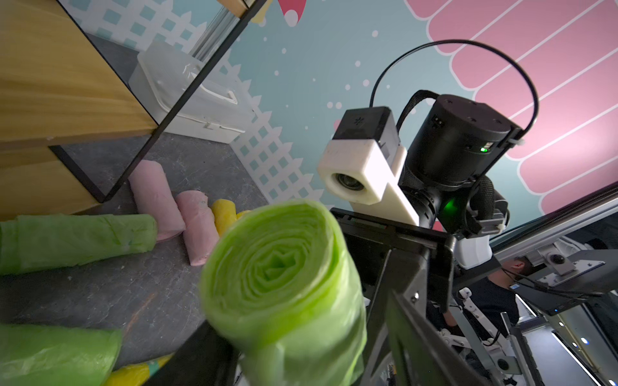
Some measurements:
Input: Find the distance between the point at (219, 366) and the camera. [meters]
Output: 0.066 m or so.
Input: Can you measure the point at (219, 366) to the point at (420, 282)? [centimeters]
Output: It's about 11.3 cm.
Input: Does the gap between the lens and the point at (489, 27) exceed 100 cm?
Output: No
